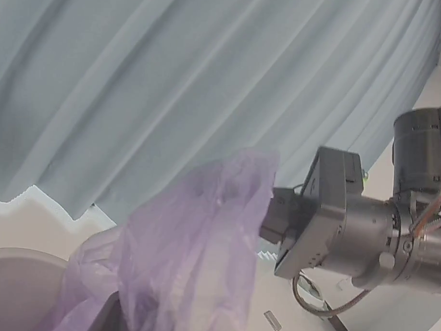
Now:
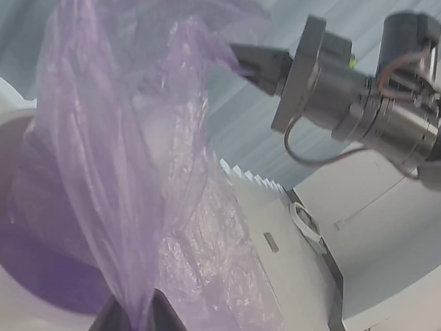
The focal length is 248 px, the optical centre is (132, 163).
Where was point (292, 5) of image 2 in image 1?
[269, 88]
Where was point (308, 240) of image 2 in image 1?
[312, 308]
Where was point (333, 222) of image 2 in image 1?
[334, 283]
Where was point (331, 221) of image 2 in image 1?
[331, 282]
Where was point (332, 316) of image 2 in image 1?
out of view
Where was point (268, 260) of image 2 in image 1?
out of view
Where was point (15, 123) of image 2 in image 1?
out of view
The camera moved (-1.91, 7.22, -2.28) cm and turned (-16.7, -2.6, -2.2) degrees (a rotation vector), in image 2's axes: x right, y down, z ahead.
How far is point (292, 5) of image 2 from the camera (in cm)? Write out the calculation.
In image 1: (269, 88)
Lens distortion: too large to triangulate
Depth ≈ 60.5 cm
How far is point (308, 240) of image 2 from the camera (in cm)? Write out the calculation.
In image 1: (312, 308)
Lens distortion: too large to triangulate
Depth ≈ 171.5 cm
